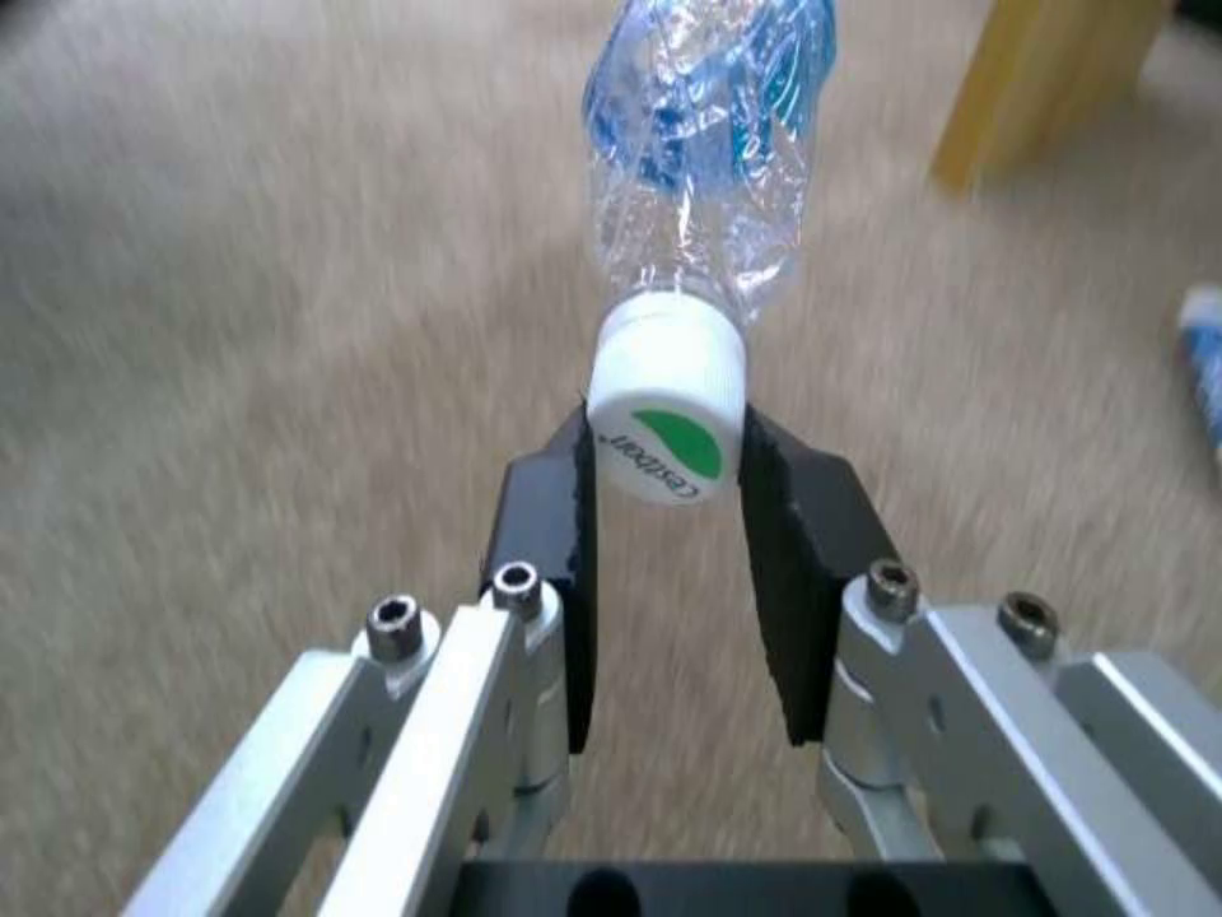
[request] What's the grasp width for the cap @ (x=668, y=383) in meters?
[reply] About 0.030 meters.
[request] How far are the bottle @ (x=702, y=91) and the cap @ (x=668, y=383) from each other in meters?
[reply] About 0.051 meters.
